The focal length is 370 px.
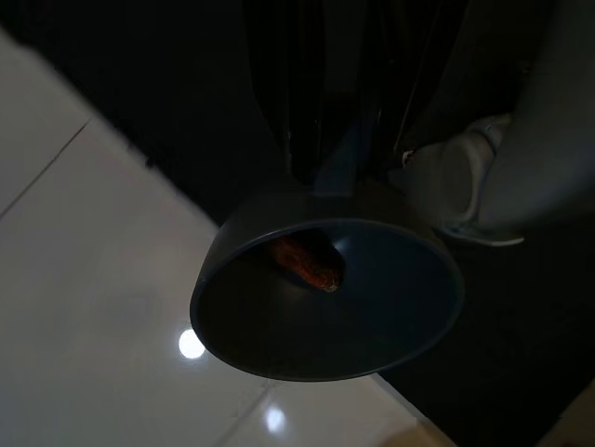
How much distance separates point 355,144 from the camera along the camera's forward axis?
0.082 m

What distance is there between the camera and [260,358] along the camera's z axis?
0.570ft

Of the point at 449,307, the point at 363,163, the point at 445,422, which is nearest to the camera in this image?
the point at 363,163

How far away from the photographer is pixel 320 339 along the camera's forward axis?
180 millimetres

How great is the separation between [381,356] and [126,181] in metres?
0.580

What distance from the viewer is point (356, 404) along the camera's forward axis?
630mm

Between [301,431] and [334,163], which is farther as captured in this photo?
[301,431]

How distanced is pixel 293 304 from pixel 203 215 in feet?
1.514

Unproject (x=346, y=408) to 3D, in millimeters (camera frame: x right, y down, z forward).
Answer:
(81, 312, 632)

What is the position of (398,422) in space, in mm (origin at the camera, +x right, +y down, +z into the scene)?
(166, 329, 618)

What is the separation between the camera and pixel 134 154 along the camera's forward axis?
2.039 ft

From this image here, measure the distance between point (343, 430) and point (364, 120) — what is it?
67.1cm

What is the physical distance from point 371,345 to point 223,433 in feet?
1.940

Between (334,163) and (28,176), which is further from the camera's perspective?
(28,176)

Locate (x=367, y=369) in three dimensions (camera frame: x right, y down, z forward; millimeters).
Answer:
(32, 66, 170)

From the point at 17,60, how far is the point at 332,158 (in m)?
0.770

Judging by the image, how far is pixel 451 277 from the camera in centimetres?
12.2

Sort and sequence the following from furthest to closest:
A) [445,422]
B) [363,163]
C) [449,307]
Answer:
[445,422] → [449,307] → [363,163]

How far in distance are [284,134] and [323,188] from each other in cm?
2.0

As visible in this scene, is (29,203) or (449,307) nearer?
(449,307)

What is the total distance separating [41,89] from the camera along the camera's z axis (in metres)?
0.623

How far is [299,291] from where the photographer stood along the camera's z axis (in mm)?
188

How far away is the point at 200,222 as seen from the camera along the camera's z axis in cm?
61.8
